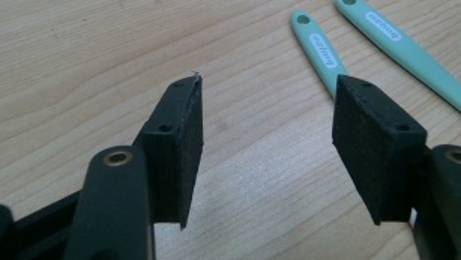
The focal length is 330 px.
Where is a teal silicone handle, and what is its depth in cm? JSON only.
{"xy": [319, 48], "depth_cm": 17.8}
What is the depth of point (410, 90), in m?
0.173
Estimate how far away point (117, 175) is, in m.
0.063
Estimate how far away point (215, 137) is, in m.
0.159
